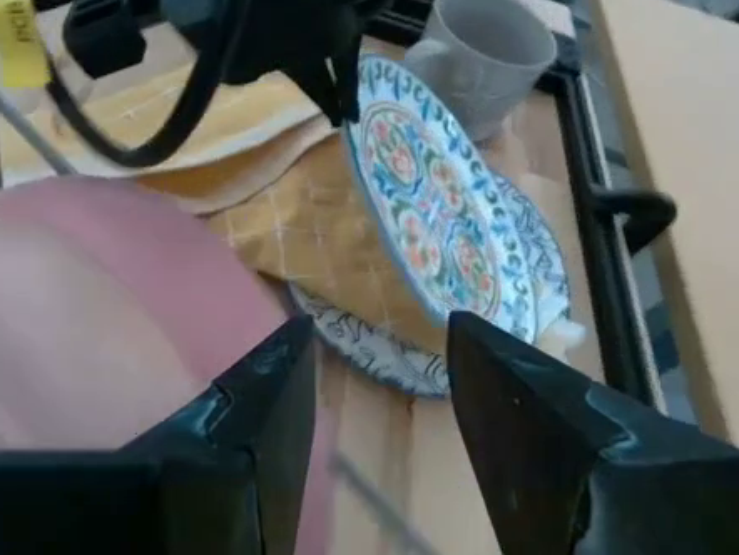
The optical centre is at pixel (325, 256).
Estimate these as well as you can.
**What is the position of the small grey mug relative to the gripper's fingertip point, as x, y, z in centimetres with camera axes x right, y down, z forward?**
9.4, -16.2, 28.6

